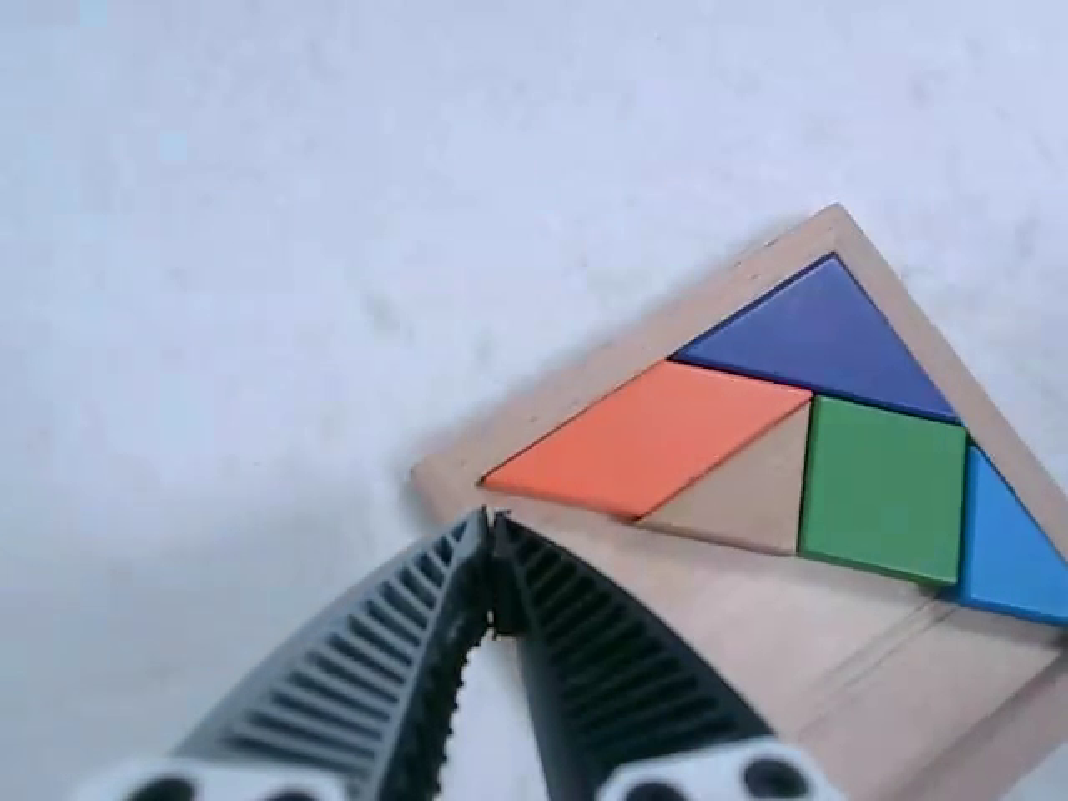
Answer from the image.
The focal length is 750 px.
<question>Is there more horizontal room between the green square and the right edge of the photo than between it and the left edge?
A: no
B: yes</question>
<answer>A</answer>
<question>If the robot collected items in top-down order as shown in the photo, which of the blue triangle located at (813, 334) or the green square would be collected later?
A: the blue triangle
B: the green square</question>
<answer>B</answer>
<question>Taking the top-left corner as the origin, which would have the maximum y pixel coordinate, the green square or the blue triangle?
A: the green square
B: the blue triangle</question>
<answer>A</answer>
